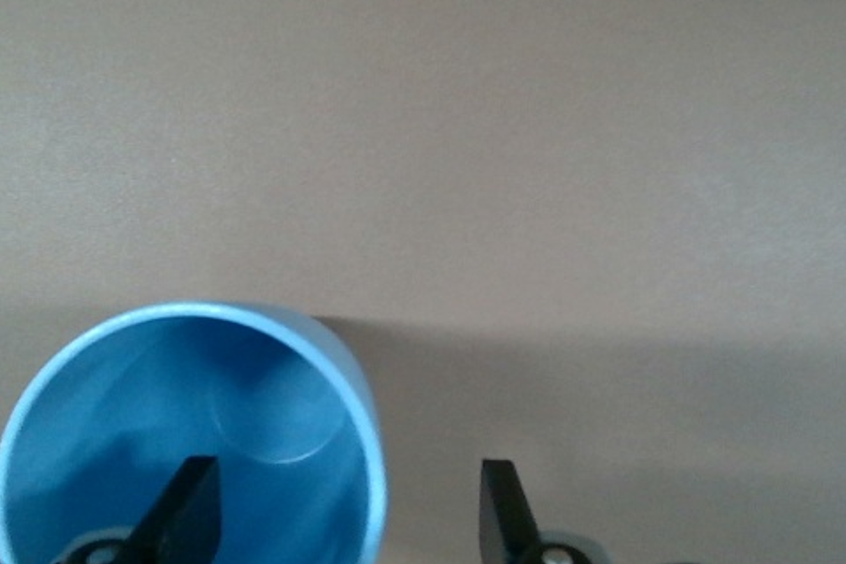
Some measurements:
(1) Going 12 cm along the direction the fingers point: short of the cup at (212,436) still?
Solution: No
(2) to reach the cup at (212,436) do the jaws go right?
Solution: No
